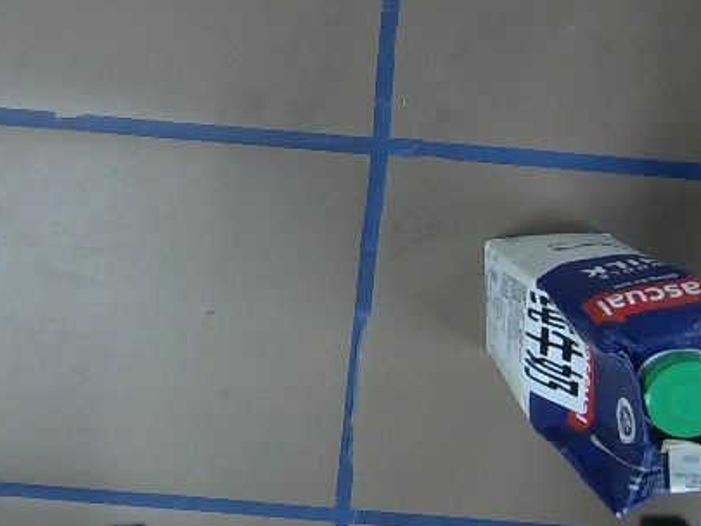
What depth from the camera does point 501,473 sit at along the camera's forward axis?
1.698 ft

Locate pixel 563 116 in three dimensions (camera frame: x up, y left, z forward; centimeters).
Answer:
(8.5, -12.3, 46.7)

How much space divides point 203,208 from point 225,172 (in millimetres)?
26

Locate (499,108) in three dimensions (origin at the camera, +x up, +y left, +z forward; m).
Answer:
(0.089, -0.086, 0.465)

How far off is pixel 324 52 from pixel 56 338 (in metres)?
0.24

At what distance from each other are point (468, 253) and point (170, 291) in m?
0.18

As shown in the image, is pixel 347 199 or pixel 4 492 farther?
pixel 4 492

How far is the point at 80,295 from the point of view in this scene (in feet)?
1.59

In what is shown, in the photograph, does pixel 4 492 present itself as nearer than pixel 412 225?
No

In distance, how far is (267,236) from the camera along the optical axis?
1.573ft

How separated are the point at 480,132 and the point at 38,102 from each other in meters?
0.26

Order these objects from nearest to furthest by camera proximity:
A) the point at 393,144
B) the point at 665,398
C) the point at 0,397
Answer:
the point at 665,398 → the point at 393,144 → the point at 0,397

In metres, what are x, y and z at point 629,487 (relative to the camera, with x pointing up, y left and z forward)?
(-0.083, -0.104, 0.304)

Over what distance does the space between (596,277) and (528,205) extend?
0.444ft

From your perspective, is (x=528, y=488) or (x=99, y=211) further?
(x=528, y=488)

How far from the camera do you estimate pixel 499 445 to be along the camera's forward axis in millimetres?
513

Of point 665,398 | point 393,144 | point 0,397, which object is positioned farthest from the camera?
point 0,397

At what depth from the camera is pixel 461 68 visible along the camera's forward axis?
0.46 meters

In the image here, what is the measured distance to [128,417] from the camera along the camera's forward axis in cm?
50.4

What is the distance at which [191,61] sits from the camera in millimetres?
456

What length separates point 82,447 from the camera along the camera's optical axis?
1.669ft

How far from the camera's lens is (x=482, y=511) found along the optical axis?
0.52 metres

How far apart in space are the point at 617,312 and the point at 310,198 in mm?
210
